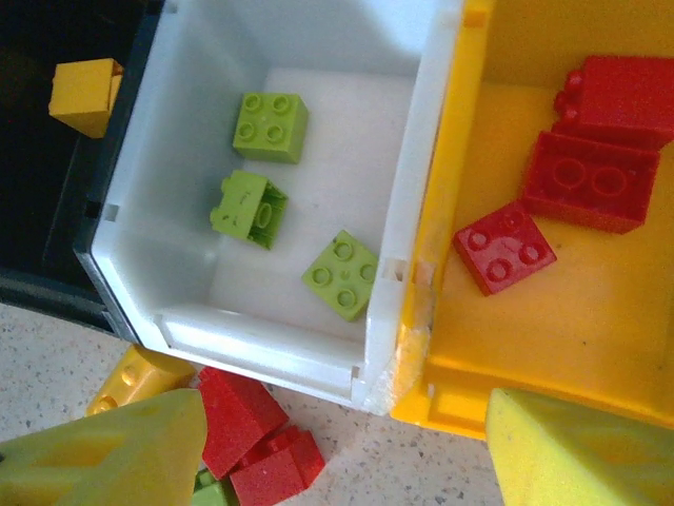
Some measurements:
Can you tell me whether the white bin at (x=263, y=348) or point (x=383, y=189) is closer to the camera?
The white bin at (x=263, y=348)
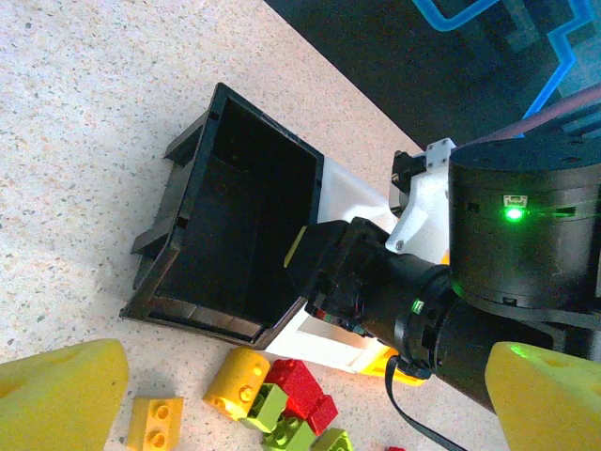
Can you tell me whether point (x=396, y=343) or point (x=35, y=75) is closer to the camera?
Point (x=396, y=343)
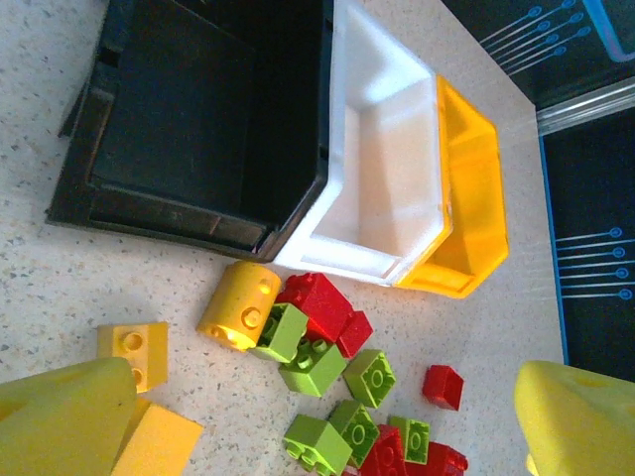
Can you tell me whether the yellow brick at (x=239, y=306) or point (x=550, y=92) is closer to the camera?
The yellow brick at (x=239, y=306)
